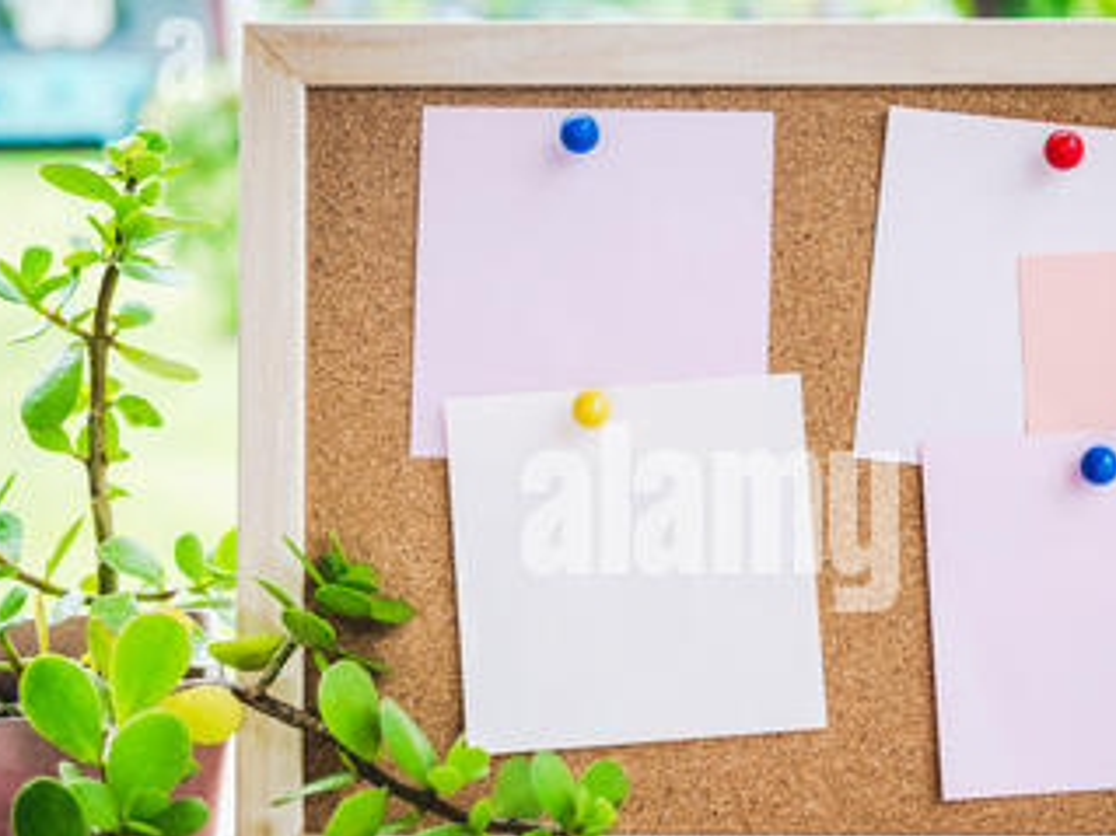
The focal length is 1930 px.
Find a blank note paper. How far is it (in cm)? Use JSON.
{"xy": [981, 246], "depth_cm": 40.7}
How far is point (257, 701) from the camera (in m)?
0.395
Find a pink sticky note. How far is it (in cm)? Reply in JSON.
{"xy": [1110, 613], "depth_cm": 40.7}
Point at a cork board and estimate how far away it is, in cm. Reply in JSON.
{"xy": [820, 348], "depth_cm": 40.7}
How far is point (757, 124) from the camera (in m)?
0.404
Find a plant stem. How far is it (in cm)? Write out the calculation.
Location: (99, 424)
Edges: (99, 592), (117, 232)
Apparent size = sqrt((117 - 99)**2 + (592 - 232)**2) = 360 px
Actual size ~ 8.1 cm
Depth = focal length * actual size / apparent size = 1930 * 8.1 / 360 = 43.4 cm
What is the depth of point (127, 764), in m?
0.353
